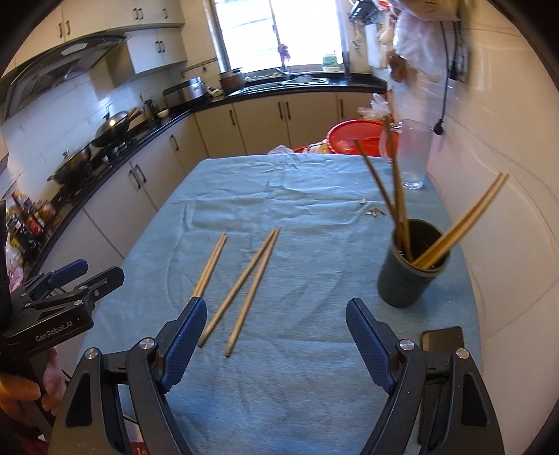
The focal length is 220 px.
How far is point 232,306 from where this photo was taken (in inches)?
12.14

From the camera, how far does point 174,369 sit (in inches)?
2.84

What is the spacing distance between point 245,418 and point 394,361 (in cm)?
22.6

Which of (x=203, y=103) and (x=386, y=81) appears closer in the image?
(x=386, y=81)

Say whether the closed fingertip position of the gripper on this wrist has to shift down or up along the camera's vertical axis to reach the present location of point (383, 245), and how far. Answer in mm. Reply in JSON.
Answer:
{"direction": "up", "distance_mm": 30}

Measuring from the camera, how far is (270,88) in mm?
1280

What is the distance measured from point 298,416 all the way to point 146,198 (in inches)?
51.91

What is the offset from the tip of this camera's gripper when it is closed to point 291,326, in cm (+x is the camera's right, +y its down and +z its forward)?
(2.2, 7.8, 14.5)

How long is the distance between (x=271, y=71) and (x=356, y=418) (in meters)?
2.268

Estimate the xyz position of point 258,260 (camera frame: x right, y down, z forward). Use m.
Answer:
(-0.027, 0.031, 0.359)

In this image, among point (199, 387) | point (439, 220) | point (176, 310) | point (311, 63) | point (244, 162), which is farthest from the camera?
point (311, 63)

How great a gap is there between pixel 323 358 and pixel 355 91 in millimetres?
1474

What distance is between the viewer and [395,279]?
23.1 centimetres

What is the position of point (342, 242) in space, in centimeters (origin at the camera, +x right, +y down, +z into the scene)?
(11.6, 0.0, 35.6)

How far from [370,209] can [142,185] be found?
122.1 centimetres

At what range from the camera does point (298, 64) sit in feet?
4.722

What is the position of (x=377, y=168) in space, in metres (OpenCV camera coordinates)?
(0.268, -0.193, 0.491)

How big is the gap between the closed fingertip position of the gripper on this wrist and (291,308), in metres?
0.174

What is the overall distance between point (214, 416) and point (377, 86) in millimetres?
1673

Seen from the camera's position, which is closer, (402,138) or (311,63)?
(402,138)

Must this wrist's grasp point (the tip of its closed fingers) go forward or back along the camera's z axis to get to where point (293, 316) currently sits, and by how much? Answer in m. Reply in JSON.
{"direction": "forward", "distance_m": 0.154}

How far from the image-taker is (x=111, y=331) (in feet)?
0.955

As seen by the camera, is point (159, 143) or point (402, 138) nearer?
point (402, 138)

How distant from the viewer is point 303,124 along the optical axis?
4.437 ft

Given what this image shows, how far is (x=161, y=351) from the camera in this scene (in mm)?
72

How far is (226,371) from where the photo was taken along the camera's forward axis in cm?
24.2

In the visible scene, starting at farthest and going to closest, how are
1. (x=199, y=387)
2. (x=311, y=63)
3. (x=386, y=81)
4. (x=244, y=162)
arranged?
1. (x=311, y=63)
2. (x=386, y=81)
3. (x=244, y=162)
4. (x=199, y=387)
